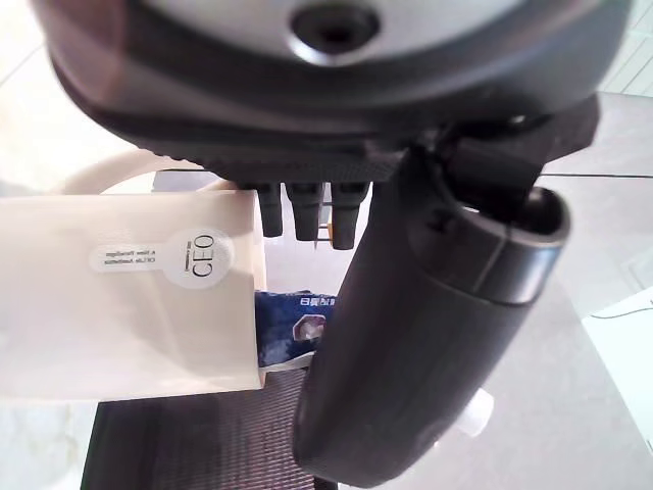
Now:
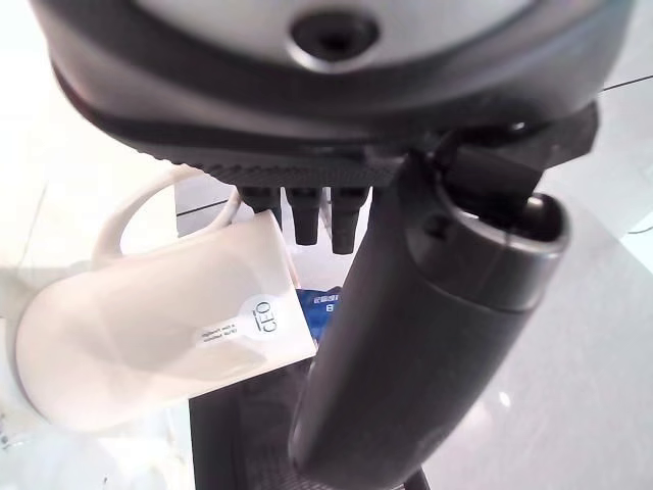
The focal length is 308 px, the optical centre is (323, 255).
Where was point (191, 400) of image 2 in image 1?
on the gripper
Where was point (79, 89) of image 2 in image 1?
on the gripper
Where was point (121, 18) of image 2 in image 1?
on the gripper
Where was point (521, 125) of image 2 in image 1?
on the gripper
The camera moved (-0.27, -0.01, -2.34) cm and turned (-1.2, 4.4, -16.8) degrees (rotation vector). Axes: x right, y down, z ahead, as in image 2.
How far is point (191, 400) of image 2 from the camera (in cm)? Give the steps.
In image 1: it moves with the camera, so can't triangulate
Estimated depth ~ 6.8 cm
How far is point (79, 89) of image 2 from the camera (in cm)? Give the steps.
In image 1: it moves with the camera, so can't triangulate
Estimated depth ~ 4.6 cm
